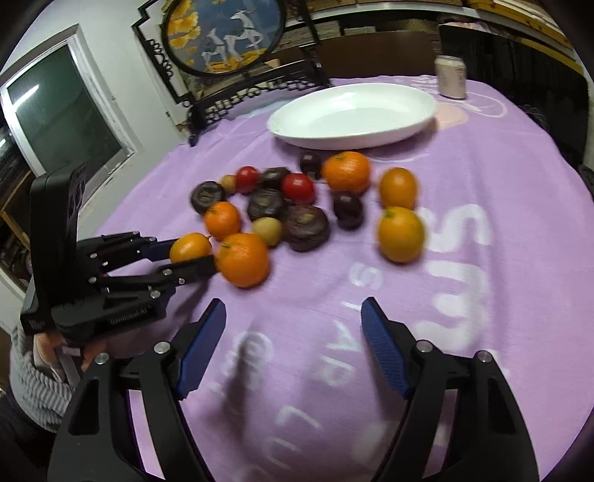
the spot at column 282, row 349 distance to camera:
13.4 centimeters
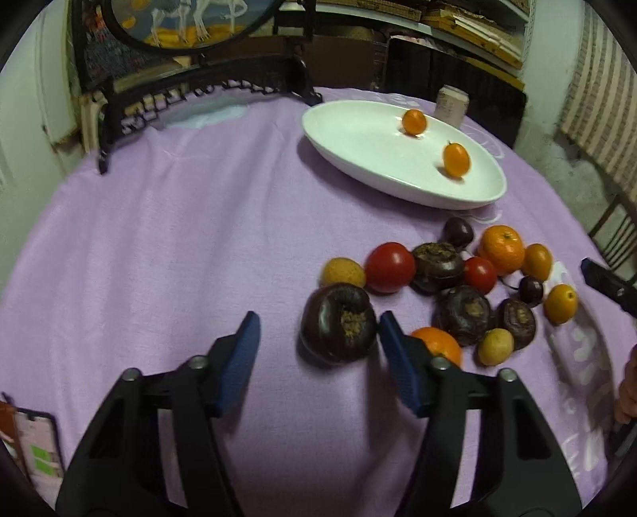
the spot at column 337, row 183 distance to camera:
22.4 centimeters
